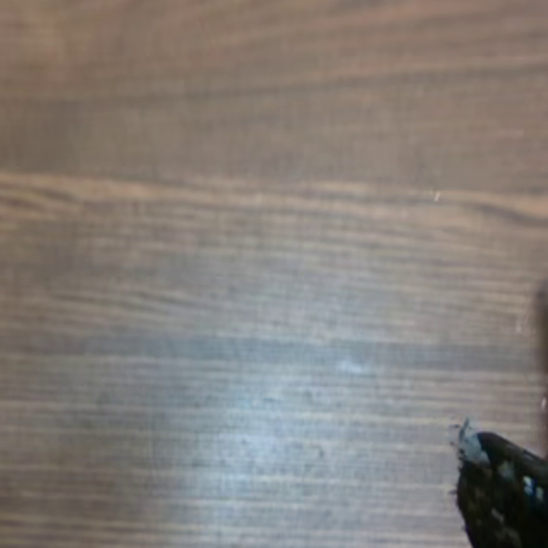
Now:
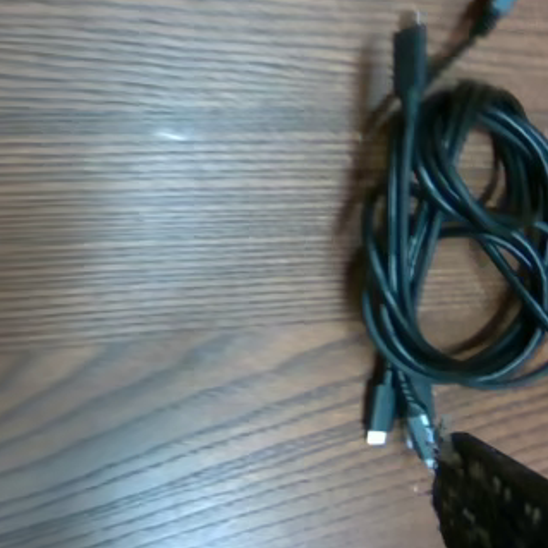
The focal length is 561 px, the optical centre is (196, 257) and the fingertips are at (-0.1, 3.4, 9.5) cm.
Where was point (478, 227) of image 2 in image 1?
out of view
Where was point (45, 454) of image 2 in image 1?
out of view
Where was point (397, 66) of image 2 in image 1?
out of view
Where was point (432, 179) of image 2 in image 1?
out of view
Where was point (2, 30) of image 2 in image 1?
[202, 267]
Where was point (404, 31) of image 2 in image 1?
out of view
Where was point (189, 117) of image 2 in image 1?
[371, 352]
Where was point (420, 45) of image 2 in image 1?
out of view
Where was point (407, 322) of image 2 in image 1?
out of view
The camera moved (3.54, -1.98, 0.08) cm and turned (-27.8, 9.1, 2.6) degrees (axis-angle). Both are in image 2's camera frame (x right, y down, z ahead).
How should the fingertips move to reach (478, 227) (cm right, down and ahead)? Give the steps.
Same point in image 1: out of view, so can't triangulate
Depth ≈ 21.5 cm
Right of the camera = (x − centre x) × depth / focal length = (478 − 196) × 21.5 / 561 = 10.8 cm
Down from the camera = (y − centre y) × depth / focal length = (227 − 257) × 21.5 / 561 = -1.1 cm
From the fingertips = (right, down, depth) − fingertips = (10.8, -1.1, 21.5) − (-0.1, 3.4, 9.5) = (10.9, -4.5, 12.0) cm
If I closed now, would that point be between the fingertips? no
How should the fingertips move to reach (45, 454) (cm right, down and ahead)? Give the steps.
Same point in image 1: out of view, so can't triangulate
Depth ≈ 22.1 cm
Right of the camera = (x − centre x) × depth / focal length = (45 − 196) × 22.1 / 561 = -5.9 cm
Down from the camera = (y − centre y) × depth / focal length = (454 − 257) × 22.1 / 561 = 7.8 cm
From the fingertips = (right, down, depth) − fingertips = (-5.9, 7.8, 22.1) − (-0.1, 3.4, 9.5) = (-5.8, 4.4, 12.6) cm
If I closed now, would that point be between the fingertips? no
